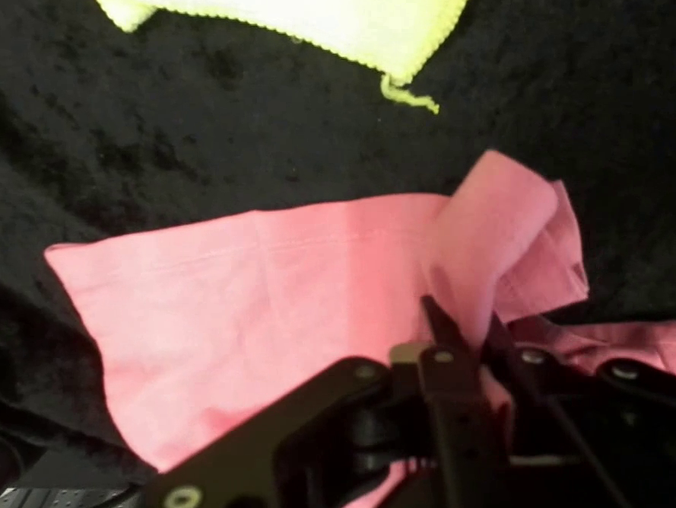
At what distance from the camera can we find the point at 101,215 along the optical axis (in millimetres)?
221

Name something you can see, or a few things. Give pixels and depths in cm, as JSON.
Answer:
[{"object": "pink t-shirt", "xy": [231, 307], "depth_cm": 22.5}]

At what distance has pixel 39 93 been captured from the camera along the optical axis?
20.6cm

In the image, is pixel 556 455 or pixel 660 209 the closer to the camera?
pixel 556 455

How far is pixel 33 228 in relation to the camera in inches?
8.92

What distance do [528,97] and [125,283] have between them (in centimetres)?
16.8

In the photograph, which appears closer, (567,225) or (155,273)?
(567,225)

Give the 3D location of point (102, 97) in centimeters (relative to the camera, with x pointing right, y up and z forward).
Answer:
(-8.5, 5.6, 20.4)

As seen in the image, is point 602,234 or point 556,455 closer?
point 556,455

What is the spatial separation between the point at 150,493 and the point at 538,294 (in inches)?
5.45

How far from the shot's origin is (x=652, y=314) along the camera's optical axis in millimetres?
201

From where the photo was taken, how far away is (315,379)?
0.390ft

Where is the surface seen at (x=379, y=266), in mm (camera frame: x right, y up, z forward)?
(16, -5, 206)

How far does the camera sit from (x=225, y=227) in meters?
0.215

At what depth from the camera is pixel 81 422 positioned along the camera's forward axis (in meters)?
0.243

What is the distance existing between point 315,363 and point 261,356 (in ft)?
0.075

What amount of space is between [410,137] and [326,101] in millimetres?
31

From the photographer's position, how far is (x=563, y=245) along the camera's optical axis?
18.1 cm
